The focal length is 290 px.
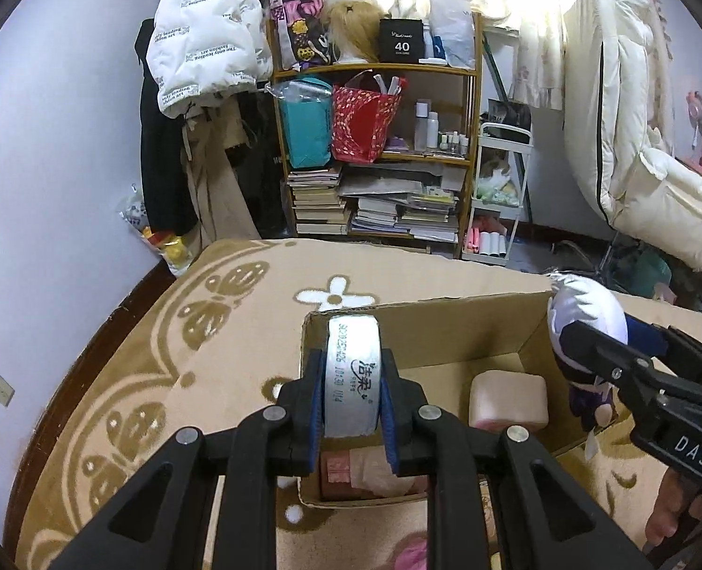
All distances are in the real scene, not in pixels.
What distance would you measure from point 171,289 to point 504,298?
1.676 ft

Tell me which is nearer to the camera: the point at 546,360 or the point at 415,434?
the point at 415,434

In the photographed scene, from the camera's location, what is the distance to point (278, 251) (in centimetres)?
50.0

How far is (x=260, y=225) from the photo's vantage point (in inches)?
44.96

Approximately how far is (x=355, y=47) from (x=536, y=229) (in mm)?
1125

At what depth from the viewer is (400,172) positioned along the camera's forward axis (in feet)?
3.34

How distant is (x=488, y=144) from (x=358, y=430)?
3.157 ft

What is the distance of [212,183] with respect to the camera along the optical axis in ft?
3.04

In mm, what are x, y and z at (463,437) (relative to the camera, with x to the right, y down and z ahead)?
(31, 42, 67)

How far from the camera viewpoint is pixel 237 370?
0.31 m

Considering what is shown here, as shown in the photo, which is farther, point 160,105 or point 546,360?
point 160,105

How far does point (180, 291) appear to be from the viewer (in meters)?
0.44

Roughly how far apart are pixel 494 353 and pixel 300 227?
967mm

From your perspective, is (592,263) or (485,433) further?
(592,263)

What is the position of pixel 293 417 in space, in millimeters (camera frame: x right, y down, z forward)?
(-17, 40, 80)

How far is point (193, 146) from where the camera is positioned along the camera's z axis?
2.590ft

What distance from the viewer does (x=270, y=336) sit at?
0.35 metres

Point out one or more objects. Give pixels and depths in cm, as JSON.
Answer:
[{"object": "white tissue pack", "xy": [353, 381], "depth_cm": 9.8}, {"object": "open cardboard box", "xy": [429, 329], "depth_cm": 24.9}, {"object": "wrapped pink pack", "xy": [368, 475], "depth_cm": 19.4}, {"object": "cluttered bookshelf", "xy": [377, 133], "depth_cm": 81.2}, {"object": "white trolley", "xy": [499, 194], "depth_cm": 88.2}, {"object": "pink block", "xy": [509, 400], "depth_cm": 21.2}]
